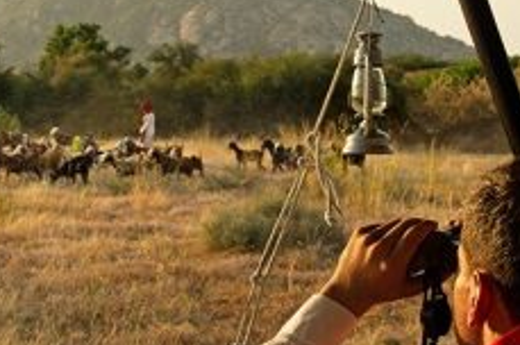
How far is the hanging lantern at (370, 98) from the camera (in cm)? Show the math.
Endpoints: (357, 33), (366, 157)
True size: about 35.1 cm
Size in the image = sqrt((366 - 357)^2 + (157 - 33)^2) = 124 px
Focal length: about 1060 px
Depth = focal length * true size / size in the image = 1060 * 35.1 / 124 = 300.0 cm
